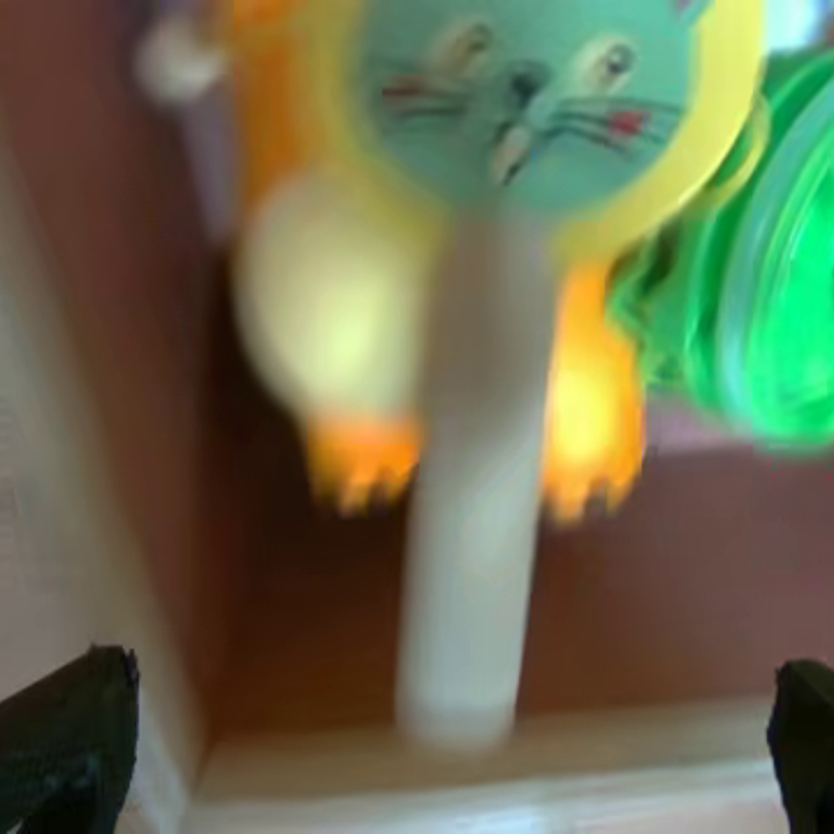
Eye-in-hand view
how about the green disc, up or down from the gripper axis in the gripper cam?
Answer:
up
Approach-axis distance from fingertips to the green disc, please.
Answer:
22mm
Looking at the image, how far left or right of the fingertips is the green disc?
Answer:
47mm right
